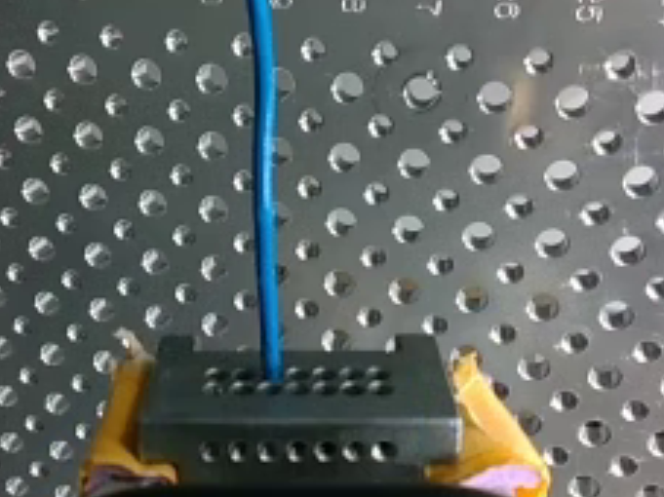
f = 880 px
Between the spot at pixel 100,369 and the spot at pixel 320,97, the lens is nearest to the spot at pixel 320,97.
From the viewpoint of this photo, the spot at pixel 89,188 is 27.7 centimetres away.
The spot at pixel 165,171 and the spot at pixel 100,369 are 8.0 centimetres apart.
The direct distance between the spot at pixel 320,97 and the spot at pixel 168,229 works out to 6.5 centimetres.
